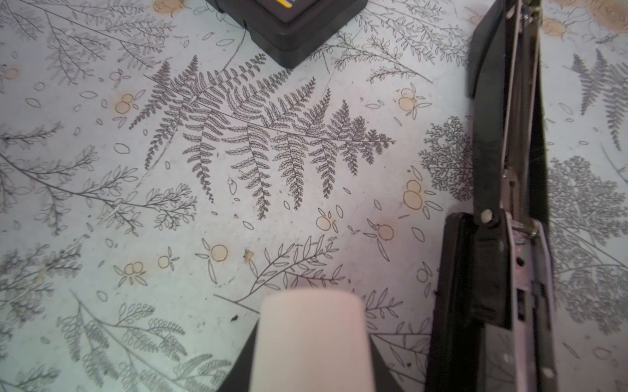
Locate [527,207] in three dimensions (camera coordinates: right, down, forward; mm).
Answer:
(98, 7, 99)

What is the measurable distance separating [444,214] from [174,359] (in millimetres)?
151

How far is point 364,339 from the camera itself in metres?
0.07

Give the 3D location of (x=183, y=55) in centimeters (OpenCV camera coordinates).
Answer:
(-8.5, -8.5, 14.8)

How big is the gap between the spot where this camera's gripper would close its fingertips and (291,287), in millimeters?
18

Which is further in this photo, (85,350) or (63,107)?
(63,107)

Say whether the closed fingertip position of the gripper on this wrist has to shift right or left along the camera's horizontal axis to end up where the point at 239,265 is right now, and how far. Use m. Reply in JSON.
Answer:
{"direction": "left", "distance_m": 0.035}

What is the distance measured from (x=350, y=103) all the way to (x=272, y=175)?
0.218ft

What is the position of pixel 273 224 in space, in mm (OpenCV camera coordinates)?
(-19, 17, 118)

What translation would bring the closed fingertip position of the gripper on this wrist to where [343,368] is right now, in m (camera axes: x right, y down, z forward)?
(0.010, -0.004, -0.033)

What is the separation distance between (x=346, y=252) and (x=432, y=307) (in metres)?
0.05

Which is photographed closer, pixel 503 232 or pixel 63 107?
pixel 503 232

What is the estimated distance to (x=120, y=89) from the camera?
0.14 m

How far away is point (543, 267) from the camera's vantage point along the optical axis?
9.0 cm

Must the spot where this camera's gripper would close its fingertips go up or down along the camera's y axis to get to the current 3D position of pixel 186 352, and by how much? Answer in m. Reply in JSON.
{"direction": "down", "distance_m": 0.019}

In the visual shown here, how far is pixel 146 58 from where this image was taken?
5.76 inches

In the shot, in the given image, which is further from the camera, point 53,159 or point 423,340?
point 53,159

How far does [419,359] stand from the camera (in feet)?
0.34

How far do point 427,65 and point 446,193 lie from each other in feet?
0.28

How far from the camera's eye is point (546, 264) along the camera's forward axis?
0.09 meters

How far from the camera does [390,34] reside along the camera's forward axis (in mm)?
158

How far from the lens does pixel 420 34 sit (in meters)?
0.16

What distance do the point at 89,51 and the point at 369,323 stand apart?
233 millimetres

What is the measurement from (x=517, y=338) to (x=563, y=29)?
0.709 ft

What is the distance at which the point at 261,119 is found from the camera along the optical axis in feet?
0.45
